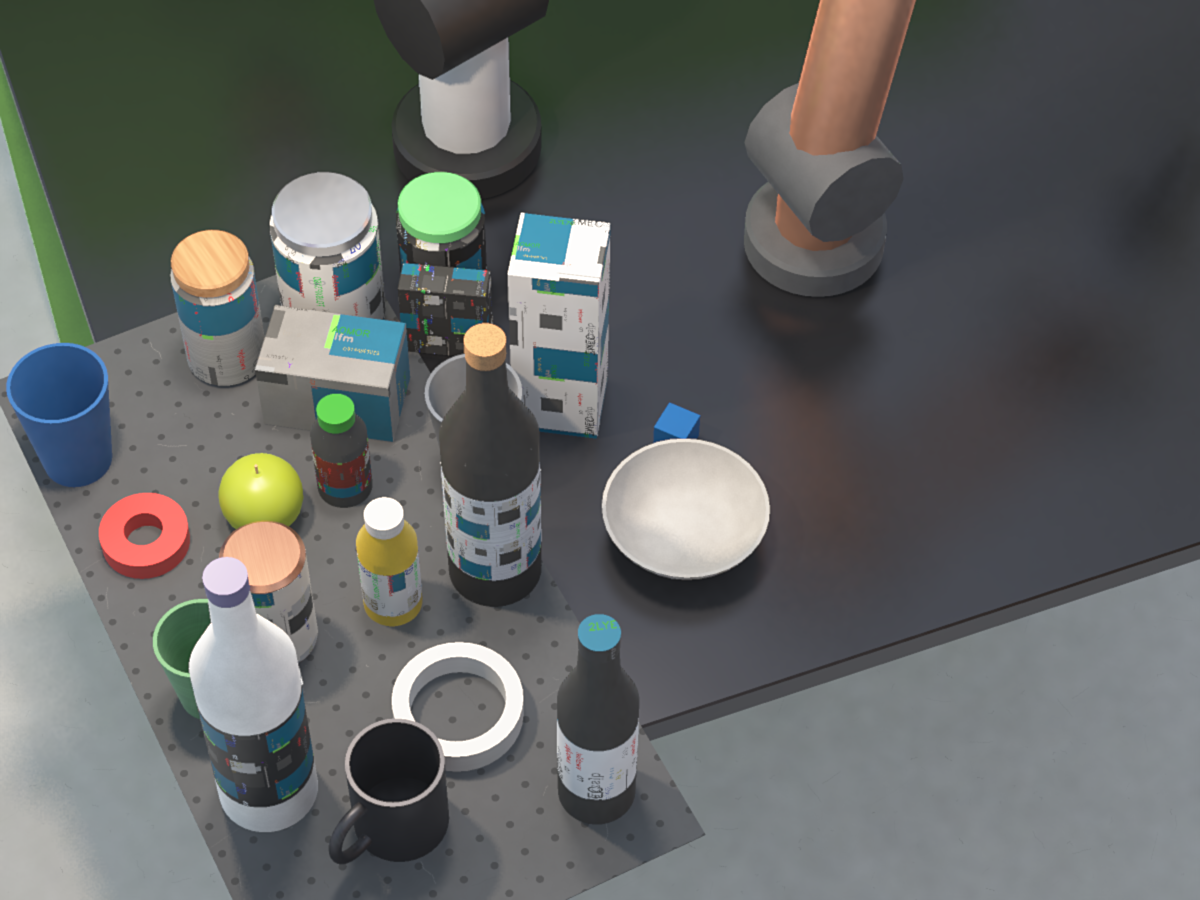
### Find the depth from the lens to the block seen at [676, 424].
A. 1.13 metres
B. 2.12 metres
B

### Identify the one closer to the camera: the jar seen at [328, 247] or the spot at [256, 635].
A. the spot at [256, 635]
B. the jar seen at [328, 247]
A

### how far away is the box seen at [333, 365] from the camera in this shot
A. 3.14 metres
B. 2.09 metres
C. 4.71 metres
B

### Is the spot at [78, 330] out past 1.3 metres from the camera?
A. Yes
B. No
A

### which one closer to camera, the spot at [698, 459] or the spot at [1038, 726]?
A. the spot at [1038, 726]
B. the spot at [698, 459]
B

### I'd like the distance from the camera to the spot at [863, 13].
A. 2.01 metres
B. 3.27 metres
A

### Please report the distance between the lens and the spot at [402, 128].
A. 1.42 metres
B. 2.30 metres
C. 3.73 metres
B

